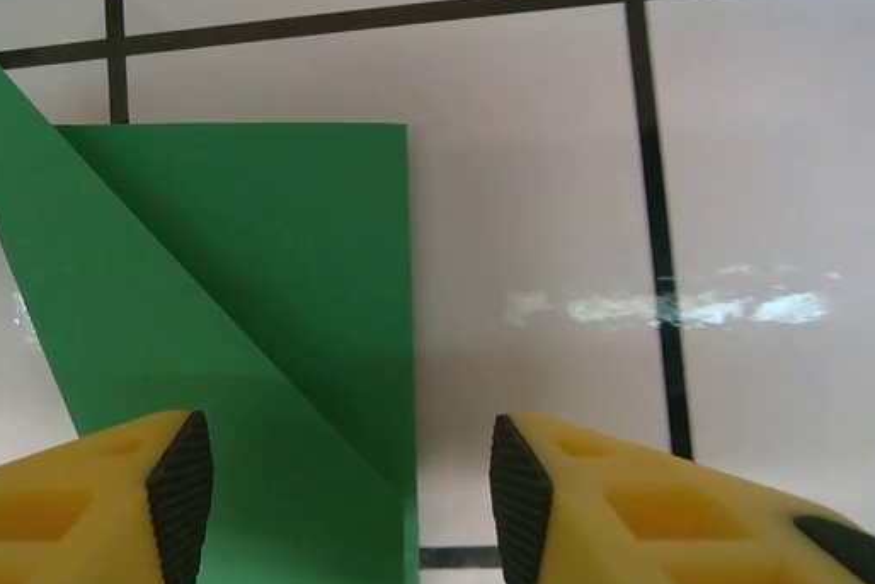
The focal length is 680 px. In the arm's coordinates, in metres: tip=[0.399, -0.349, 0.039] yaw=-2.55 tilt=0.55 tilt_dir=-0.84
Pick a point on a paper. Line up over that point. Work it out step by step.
Paper: at (213, 269)
Going straight down, the gripper lands at: (363, 401)
Offset right in the picture: about -0.028 m
Offset up in the picture: about 0.023 m
Picture right, in the arm's axes = (cos(yaw), sin(yaw)) = (cos(-2.55), sin(-2.55)) = (-0.830, -0.558)
Picture up, in the arm's axes = (-sin(yaw), cos(yaw)) = (0.558, -0.830)
Move = offset right * picture right + offset up * picture up = -0.028 * (-0.830, -0.558) + 0.023 * (0.558, -0.830) = (0.036, -0.003) m
Goal = tip + move = (0.399, -0.349) + (0.036, -0.003) = (0.435, -0.352) m
Distance to move = sqrt(0.036^2 + (-0.003)^2) = 0.036 m
Lined up before moving (within 0.02 m)? 0.036 >= 0.02, so no
